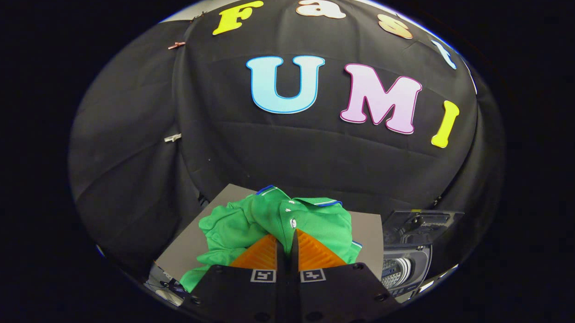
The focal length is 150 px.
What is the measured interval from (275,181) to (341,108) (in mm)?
558

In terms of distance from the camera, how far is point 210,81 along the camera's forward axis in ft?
2.101

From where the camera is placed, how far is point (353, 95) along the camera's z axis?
533mm

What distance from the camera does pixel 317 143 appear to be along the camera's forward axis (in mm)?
681

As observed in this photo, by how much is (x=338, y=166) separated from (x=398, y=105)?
1.460ft

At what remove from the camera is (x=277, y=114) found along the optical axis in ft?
2.182

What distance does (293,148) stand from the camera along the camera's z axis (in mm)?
728

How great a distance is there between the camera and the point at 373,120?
553mm

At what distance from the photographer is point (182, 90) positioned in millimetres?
634

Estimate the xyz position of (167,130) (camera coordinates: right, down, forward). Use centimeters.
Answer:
(-69.2, -21.1, 65.2)

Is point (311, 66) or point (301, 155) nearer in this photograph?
point (311, 66)

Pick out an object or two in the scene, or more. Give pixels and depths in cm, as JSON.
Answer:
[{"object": "grey tabletop", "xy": [184, 252], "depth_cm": 22.0}]

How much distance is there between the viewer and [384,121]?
1.762 feet

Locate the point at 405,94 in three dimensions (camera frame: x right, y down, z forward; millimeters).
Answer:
(507, -340, 438)

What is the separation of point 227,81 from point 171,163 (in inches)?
24.61

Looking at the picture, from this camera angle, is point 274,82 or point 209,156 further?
point 209,156

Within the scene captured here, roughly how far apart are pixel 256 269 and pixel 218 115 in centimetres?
85.4
